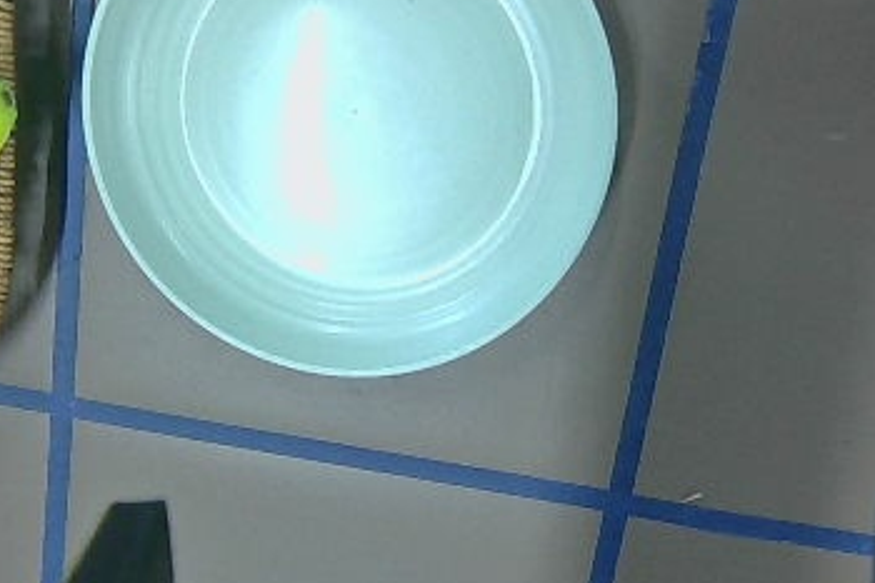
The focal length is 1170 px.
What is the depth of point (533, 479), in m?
0.49
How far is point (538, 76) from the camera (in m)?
0.43
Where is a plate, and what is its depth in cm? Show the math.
Position in the image: (353, 91)
Opposite edges: (83, 105), (616, 105)
Apparent size = 616 − 83 = 533 px
Actual size ≈ 19.6 cm
Distance = focal length × actual size ÷ apparent size = 1170 × 19.6 ÷ 533 = 43.0 cm
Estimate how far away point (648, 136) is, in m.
0.44
